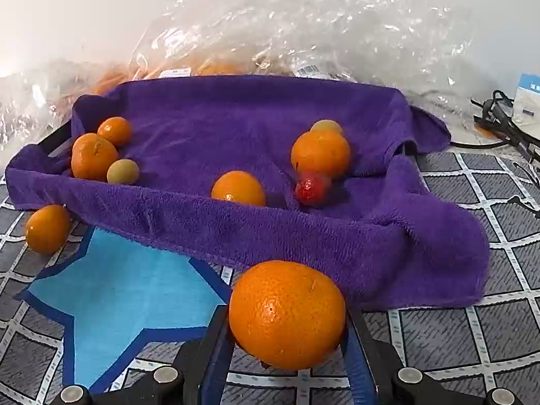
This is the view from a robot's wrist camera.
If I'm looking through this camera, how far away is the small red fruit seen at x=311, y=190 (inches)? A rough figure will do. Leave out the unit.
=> 7
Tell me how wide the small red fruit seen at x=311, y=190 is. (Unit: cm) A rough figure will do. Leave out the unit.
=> 2
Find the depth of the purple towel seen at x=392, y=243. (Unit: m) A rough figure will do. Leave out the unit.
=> 0.13
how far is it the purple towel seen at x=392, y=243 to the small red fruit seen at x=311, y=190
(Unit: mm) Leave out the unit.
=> 67
